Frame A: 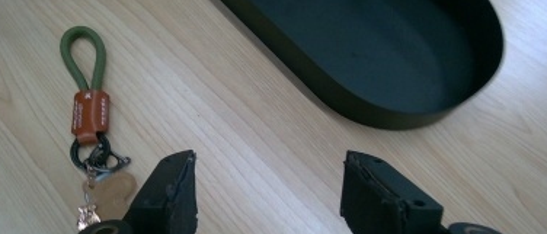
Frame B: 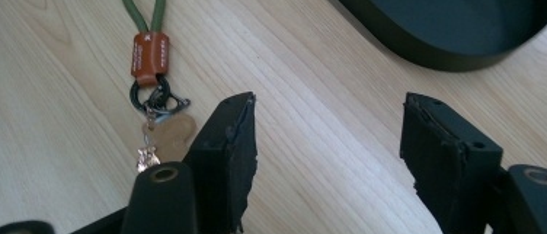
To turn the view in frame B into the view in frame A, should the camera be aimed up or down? Up.
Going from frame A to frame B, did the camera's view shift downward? Yes.
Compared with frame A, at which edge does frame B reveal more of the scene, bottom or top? Bottom.
